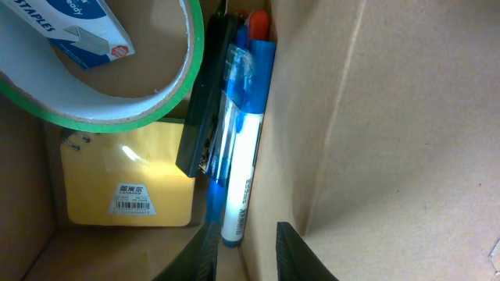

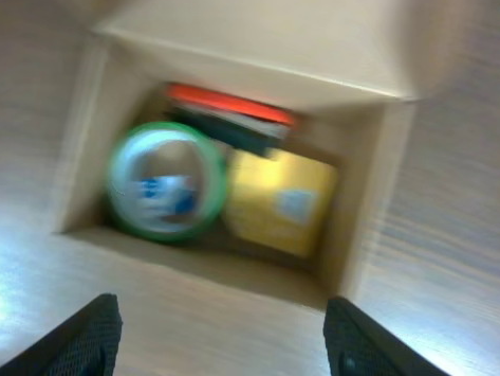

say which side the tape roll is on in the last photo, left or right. Left
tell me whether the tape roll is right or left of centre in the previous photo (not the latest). Left
